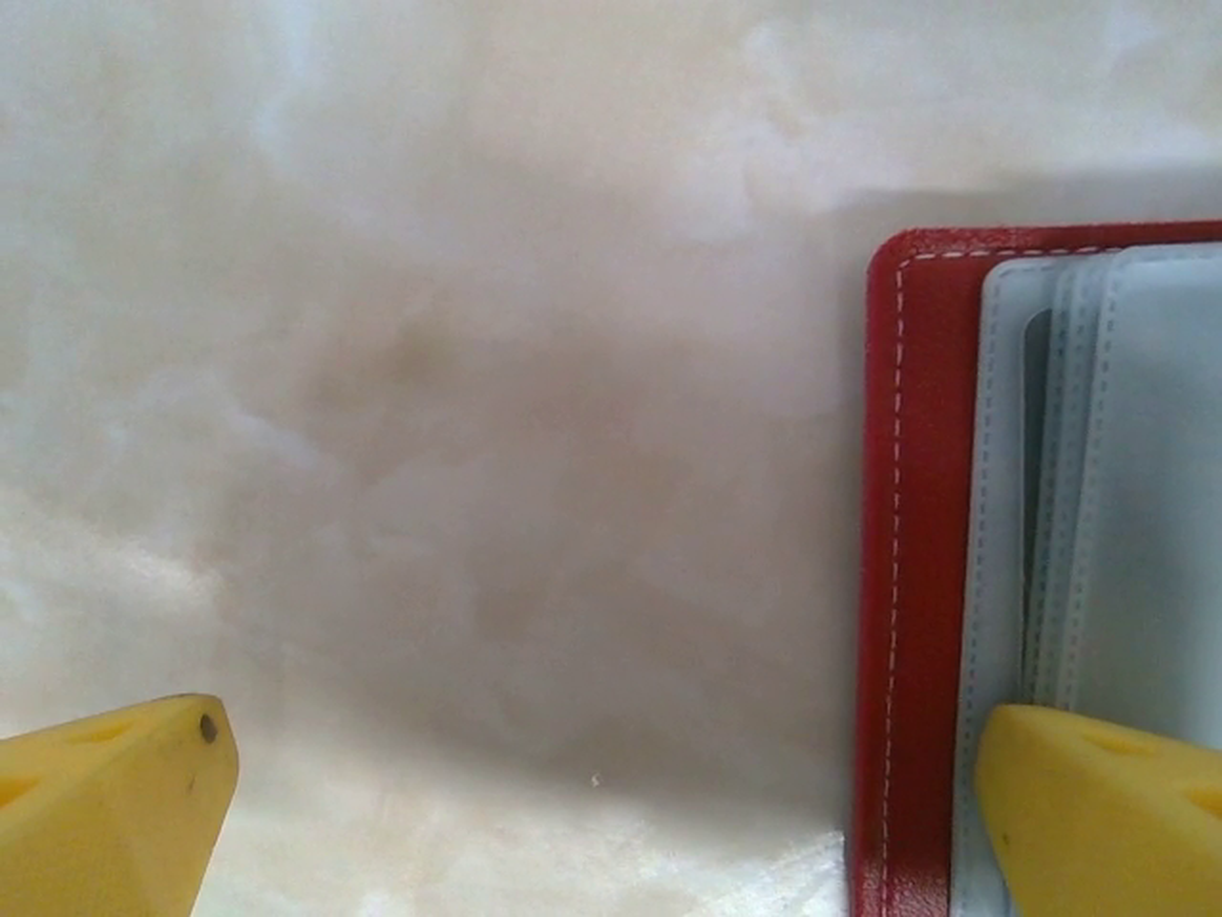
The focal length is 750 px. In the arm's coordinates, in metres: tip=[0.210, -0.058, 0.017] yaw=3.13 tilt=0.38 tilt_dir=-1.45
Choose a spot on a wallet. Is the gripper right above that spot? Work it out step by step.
Wallet: at (1041, 516)
Spot straight below the gripper: (608, 707)
Offset right in the image: about 0.051 m
Offset up in the image: about 0.029 m
Image right, in the arm's axes = (cos(yaw), sin(yaw)) = (cos(3.13), sin(3.13)) = (-1.000, 0.012)
Image up, in the arm's axes = (-sin(yaw), cos(yaw)) = (-0.012, -1.000)
Move = offset right * image right + offset up * image up = 0.051 * (-1.000, 0.012) + 0.029 * (-0.012, -1.000) = (-0.051, -0.028) m
Goal = tip + move = (0.210, -0.058) + (-0.051, -0.028) = (0.159, -0.086) m
Length of the move = sqrt((-0.051)^2 + (-0.028)^2) = 0.058 m
Lined up (within 0.02 m)? 0.058 >= 0.02, so no
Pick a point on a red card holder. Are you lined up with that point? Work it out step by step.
Red card holder: at (927, 276)
Spot straight below the gripper: (608, 707)
Offset right in the image: about 0.037 m
Offset up in the image: about 0.056 m
Image right, in the arm's axes = (cos(yaw), sin(yaw)) = (cos(3.13), sin(3.13)) = (-1.000, 0.012)
Image up, in the arm's axes = (-sin(yaw), cos(yaw)) = (-0.012, -1.000)
Move = offset right * image right + offset up * image up = 0.037 * (-1.000, 0.012) + 0.056 * (-0.012, -1.000) = (-0.038, -0.056) m
Goal = tip + move = (0.210, -0.058) + (-0.038, -0.056) = (0.172, -0.114) m
Length of the move = sqrt((-0.038)^2 + (-0.056)^2) = 0.068 m
Lined up (within 0.02 m)? 0.068 >= 0.02, so no
